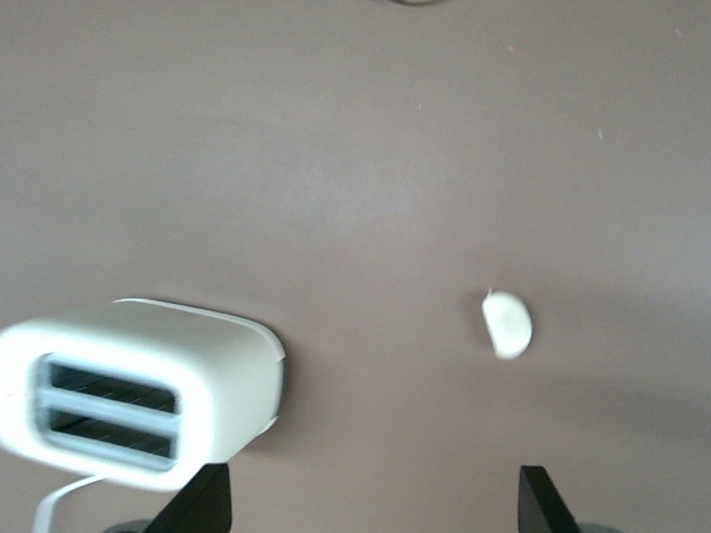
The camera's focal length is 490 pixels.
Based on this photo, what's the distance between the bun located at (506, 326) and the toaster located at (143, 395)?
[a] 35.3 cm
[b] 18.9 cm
[a] 35.3 cm

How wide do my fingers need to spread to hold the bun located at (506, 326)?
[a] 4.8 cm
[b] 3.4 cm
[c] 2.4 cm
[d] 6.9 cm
[a] 4.8 cm

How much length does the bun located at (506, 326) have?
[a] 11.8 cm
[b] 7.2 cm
[b] 7.2 cm

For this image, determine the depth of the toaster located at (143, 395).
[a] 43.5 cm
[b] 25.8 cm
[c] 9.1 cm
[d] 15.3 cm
[a] 43.5 cm

